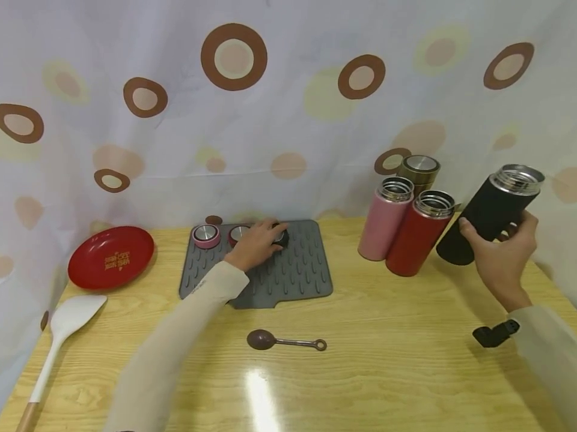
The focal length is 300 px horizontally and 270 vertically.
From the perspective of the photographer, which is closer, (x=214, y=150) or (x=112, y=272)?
(x=214, y=150)

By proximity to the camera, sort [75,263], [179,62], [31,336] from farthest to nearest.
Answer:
[75,263]
[31,336]
[179,62]

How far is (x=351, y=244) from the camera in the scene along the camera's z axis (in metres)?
0.711

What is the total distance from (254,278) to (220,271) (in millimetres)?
144

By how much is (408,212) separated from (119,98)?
1.757ft

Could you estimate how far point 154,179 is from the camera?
1.994 ft

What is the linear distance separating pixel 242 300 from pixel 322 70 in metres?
0.480

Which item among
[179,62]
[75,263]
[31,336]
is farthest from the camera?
[75,263]

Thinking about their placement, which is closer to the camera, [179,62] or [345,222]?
[179,62]

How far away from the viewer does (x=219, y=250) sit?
684 millimetres

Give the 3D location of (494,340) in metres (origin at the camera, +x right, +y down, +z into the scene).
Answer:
(0.298, 0.203, 0.482)

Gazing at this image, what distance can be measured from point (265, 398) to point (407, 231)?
0.390 m

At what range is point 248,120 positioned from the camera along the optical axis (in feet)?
1.735

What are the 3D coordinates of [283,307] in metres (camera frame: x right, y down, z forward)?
(-0.011, 0.199, 0.585)

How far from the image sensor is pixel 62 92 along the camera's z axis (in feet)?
1.437

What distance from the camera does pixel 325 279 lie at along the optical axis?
63.2cm

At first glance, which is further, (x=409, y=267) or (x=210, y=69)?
(x=409, y=267)

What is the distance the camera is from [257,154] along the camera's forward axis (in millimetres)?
585

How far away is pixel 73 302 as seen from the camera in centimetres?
56.1

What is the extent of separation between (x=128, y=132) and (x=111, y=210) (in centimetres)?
26.1

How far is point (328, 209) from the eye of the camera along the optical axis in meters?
0.736

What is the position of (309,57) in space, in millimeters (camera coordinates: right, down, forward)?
(31, -271, 467)

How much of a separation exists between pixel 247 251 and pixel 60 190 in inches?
16.10
